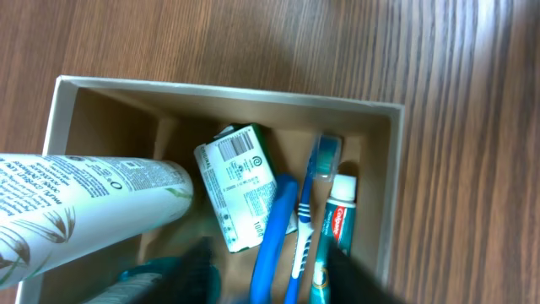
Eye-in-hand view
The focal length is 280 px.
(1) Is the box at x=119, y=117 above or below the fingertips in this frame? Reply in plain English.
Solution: The box at x=119, y=117 appears above the fingertips in the frame.
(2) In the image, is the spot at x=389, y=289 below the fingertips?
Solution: Yes.
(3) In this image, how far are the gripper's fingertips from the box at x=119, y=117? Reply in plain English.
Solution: From the fingertips, the distance to the box at x=119, y=117 comes to 6.3 inches.
